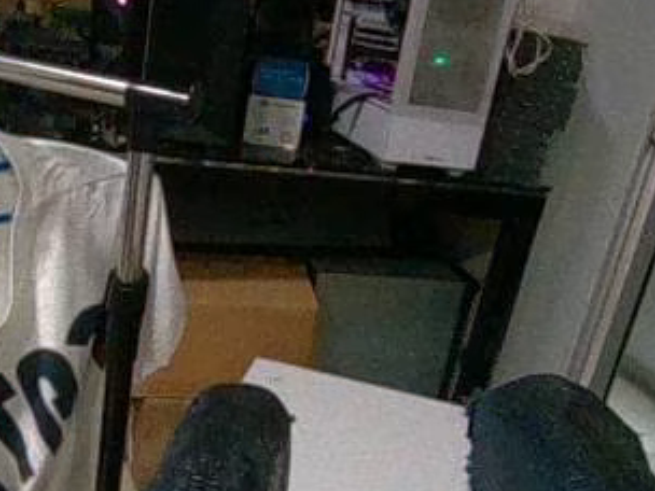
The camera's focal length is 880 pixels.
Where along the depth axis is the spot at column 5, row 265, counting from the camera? 31.3 in.
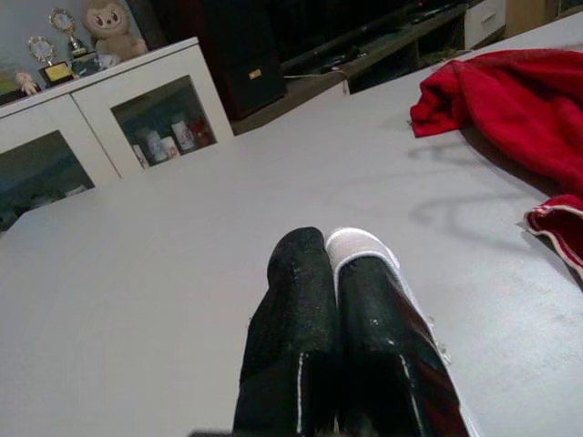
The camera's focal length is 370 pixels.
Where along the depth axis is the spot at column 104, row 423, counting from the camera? 10.1 in.
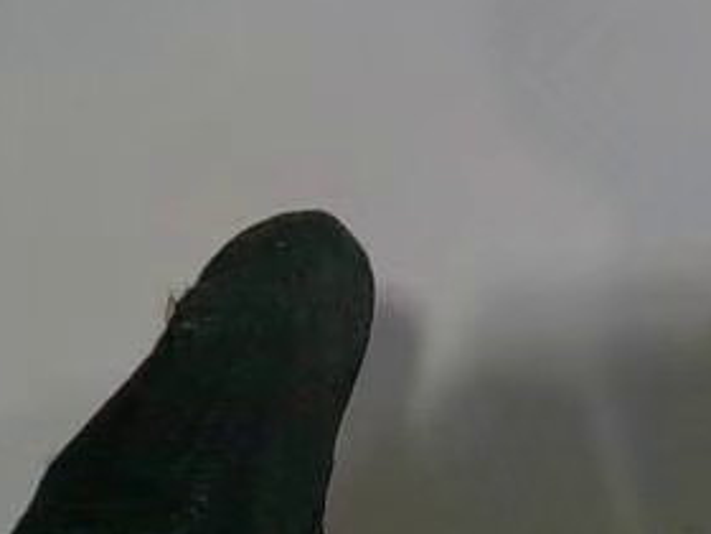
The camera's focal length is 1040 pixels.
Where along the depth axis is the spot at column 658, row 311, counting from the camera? 5.5 in.
